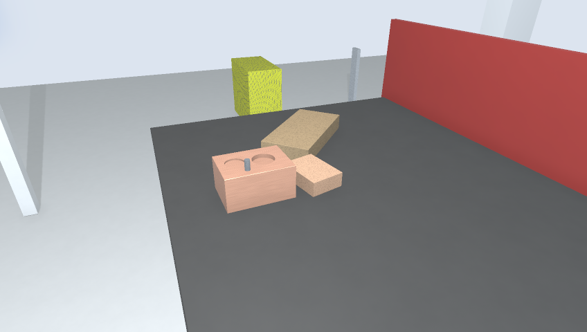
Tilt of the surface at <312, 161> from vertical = 90°
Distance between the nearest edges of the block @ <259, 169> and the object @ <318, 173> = 0.010 metres
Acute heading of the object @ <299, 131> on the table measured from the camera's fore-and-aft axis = 23°
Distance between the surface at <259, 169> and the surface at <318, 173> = 0.134 metres
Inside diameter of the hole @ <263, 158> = 0.047 metres
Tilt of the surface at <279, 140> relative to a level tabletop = 1°
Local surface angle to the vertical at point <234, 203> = 0°
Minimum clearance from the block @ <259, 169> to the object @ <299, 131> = 0.066 metres
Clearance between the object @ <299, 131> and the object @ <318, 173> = 0.008 metres
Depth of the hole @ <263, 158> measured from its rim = 0.009 metres
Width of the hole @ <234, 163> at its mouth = 0.040 metres
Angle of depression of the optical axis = 28°
